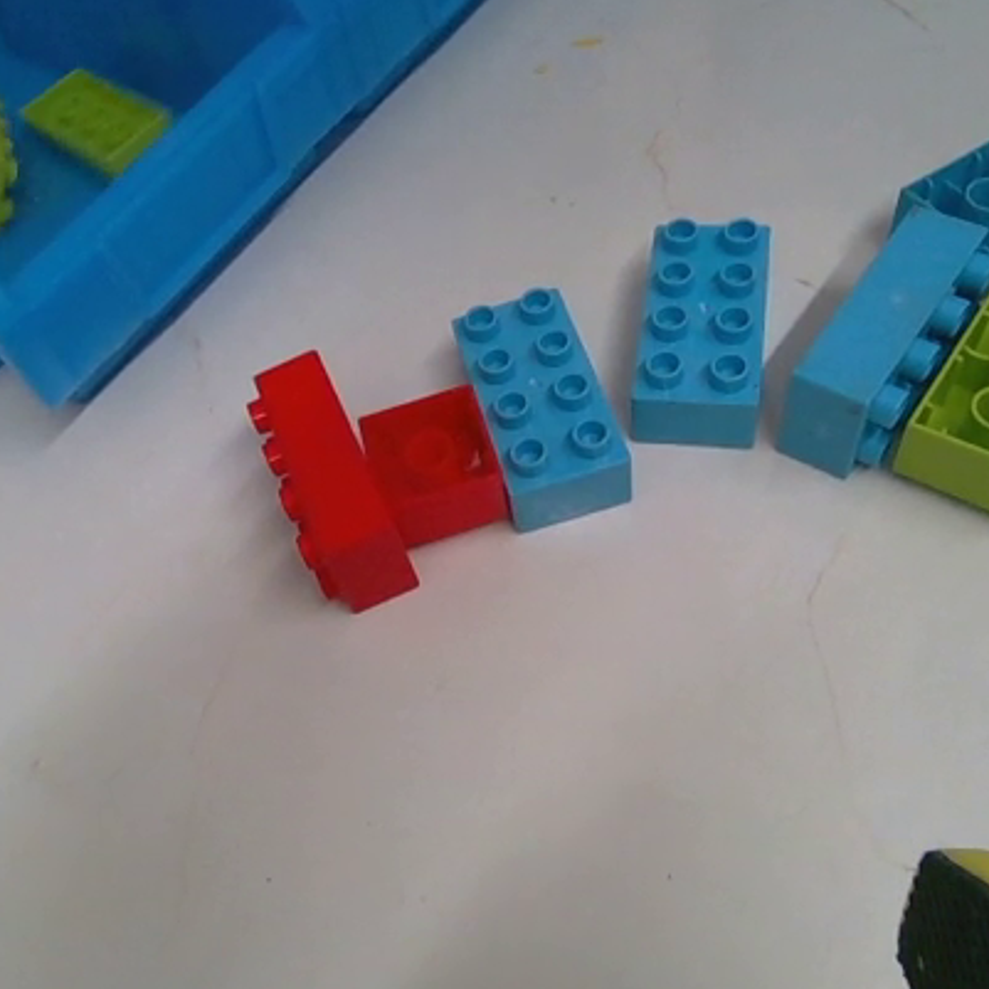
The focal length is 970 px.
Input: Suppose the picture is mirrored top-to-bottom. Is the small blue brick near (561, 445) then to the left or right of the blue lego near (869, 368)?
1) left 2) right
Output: 1)
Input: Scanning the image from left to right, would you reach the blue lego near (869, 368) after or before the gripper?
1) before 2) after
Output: 2)
